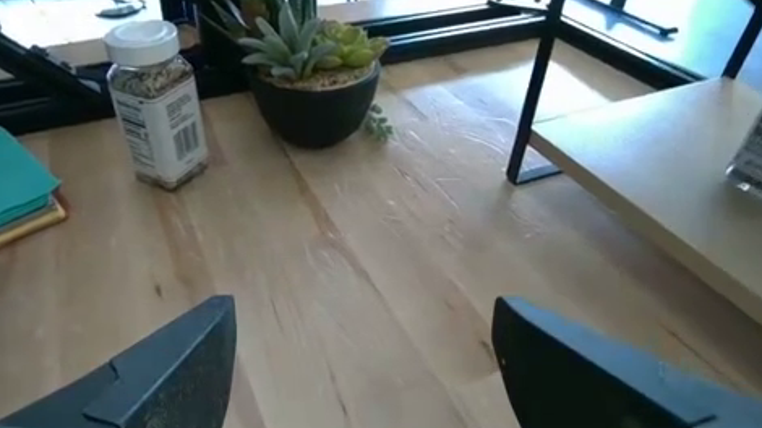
Q1. If the white-lidded spice jar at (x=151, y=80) were laid flat and centered on top of the white lid, would it overhang the edges?
A1. Yes.

Q2. If a cursor that belongs on the potted plant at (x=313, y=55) sat on the white lid instead, which way would it be off, right or left?
A2. Left.

Q3. From the camera's perspective, is 'to the right of the potted plant' a wrong description of where the white lid is?
A3. Yes.

Q4. The white lid is smaller than the white-lidded spice jar in real life: true or false?
A4. True.

